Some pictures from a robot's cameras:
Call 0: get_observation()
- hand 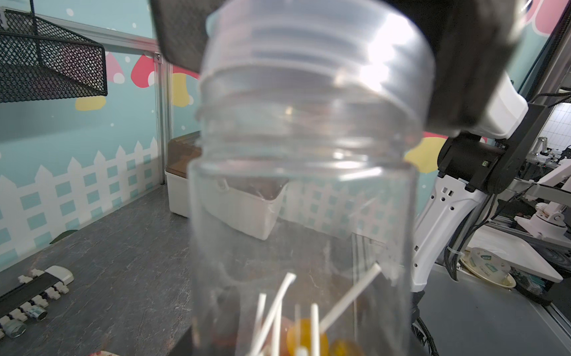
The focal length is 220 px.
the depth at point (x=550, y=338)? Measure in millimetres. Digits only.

518

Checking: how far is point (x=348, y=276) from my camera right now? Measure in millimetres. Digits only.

59

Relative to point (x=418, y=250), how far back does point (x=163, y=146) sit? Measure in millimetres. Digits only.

467

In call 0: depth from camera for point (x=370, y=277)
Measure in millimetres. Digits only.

63

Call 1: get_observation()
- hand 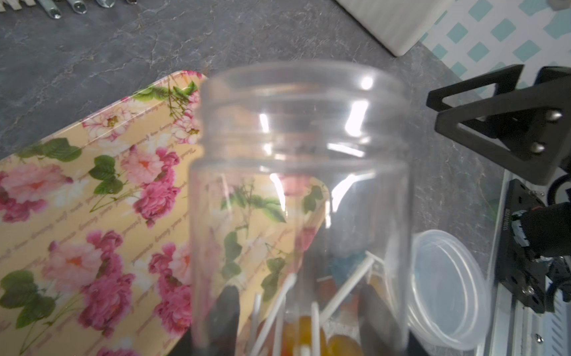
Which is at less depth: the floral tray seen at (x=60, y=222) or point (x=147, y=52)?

floral tray seen at (x=60, y=222)

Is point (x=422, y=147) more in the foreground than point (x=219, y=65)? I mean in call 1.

no

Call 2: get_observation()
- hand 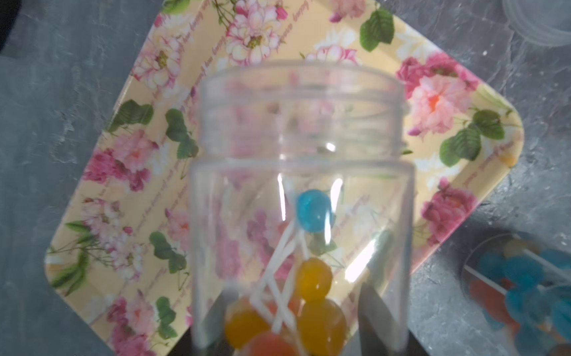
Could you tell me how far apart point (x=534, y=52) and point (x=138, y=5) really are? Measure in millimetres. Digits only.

253

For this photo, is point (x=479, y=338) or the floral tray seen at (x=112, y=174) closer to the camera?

point (x=479, y=338)

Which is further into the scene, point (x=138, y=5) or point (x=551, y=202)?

point (x=138, y=5)

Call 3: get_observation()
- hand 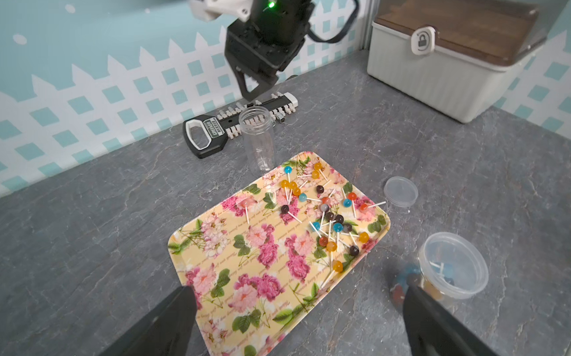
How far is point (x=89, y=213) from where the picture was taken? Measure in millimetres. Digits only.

415

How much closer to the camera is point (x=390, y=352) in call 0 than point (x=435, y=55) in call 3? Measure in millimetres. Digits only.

408

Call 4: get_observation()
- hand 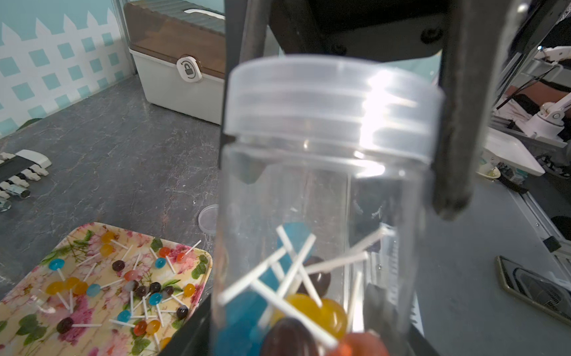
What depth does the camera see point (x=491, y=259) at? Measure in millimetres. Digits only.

460

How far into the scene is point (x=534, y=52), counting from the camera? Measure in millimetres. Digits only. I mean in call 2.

112

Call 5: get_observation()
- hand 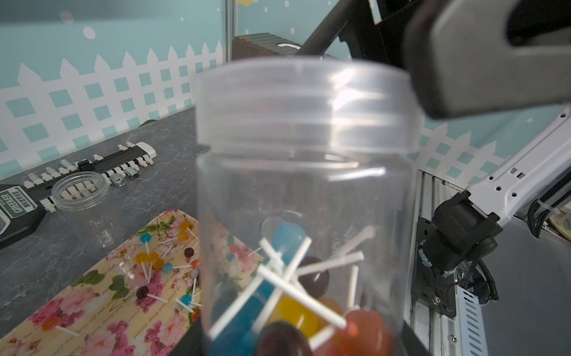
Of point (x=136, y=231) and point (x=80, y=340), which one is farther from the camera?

point (x=136, y=231)

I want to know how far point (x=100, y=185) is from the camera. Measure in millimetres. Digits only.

309

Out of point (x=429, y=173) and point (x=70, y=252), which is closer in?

point (x=70, y=252)

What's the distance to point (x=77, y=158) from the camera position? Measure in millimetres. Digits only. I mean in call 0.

582

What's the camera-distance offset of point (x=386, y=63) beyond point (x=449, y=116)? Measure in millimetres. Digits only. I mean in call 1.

233

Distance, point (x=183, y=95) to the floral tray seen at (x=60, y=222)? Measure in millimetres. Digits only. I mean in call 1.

148

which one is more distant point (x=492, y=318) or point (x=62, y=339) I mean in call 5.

point (x=492, y=318)

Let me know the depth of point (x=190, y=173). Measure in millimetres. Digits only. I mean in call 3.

460

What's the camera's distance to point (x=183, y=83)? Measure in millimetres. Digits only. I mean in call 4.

547

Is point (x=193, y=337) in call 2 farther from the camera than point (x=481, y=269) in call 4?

no

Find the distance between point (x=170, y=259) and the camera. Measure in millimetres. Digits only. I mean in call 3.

353

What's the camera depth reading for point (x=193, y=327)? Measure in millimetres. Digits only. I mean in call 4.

73

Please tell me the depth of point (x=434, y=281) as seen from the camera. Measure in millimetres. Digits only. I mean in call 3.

200

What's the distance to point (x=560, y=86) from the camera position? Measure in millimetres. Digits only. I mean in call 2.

111

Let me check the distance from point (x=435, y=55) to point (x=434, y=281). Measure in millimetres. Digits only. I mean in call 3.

474

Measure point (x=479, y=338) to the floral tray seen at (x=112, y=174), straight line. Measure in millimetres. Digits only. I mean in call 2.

282

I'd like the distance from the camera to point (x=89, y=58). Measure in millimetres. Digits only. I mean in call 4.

624

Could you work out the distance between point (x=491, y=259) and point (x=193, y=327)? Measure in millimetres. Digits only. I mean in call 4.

624

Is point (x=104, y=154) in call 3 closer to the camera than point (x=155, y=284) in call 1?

no

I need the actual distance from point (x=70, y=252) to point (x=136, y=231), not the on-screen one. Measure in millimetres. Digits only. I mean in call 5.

83

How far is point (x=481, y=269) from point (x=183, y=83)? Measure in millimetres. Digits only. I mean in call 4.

761

